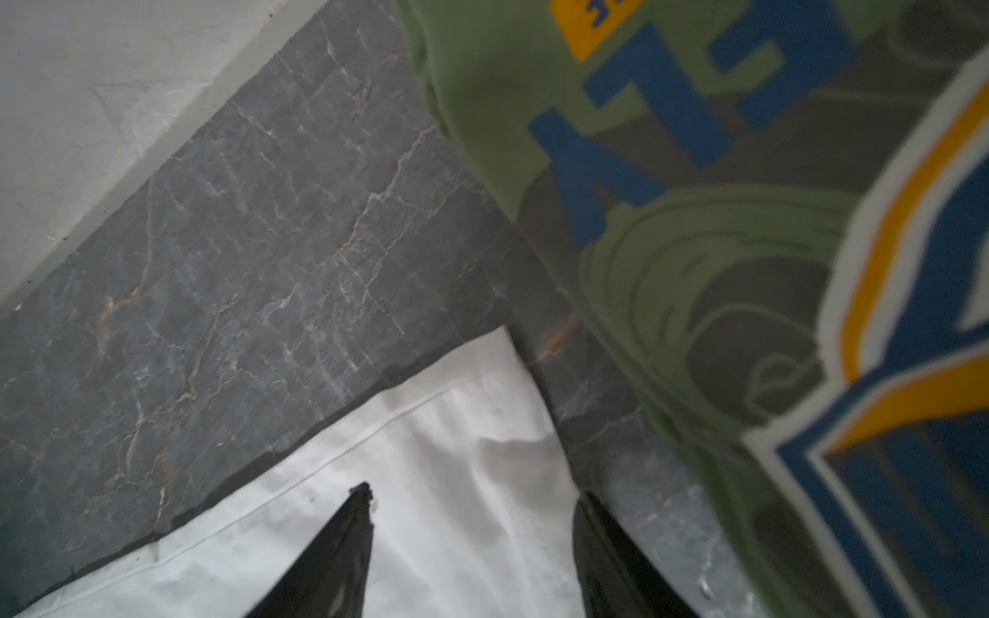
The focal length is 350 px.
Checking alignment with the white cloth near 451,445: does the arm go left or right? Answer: Left
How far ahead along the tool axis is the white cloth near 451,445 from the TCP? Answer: ~3 centimeters
